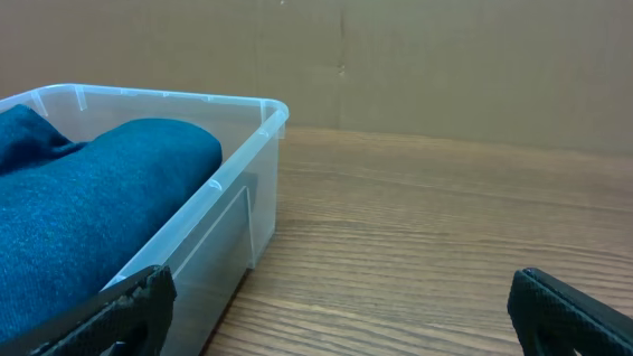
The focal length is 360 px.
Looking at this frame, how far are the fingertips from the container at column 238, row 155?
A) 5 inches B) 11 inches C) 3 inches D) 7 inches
D)

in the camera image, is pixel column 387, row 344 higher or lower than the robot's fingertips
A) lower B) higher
A)

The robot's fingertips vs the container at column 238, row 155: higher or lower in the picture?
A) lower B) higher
A)

